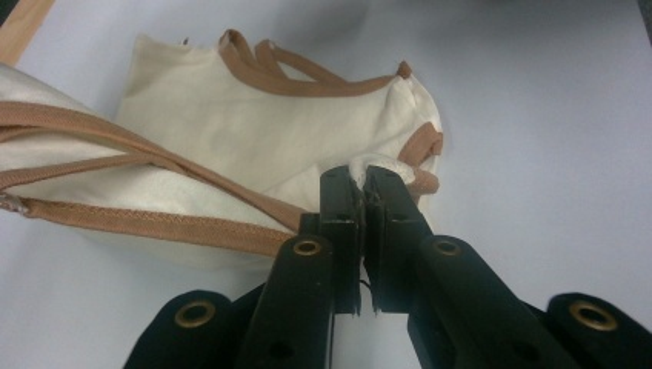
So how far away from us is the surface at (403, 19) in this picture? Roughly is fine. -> 24 cm
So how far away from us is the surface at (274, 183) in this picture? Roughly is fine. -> 20 cm
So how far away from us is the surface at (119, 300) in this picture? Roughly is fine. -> 20 cm
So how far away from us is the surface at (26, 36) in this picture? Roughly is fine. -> 36 cm
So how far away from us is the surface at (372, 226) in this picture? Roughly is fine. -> 9 cm
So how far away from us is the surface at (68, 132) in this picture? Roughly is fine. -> 13 cm
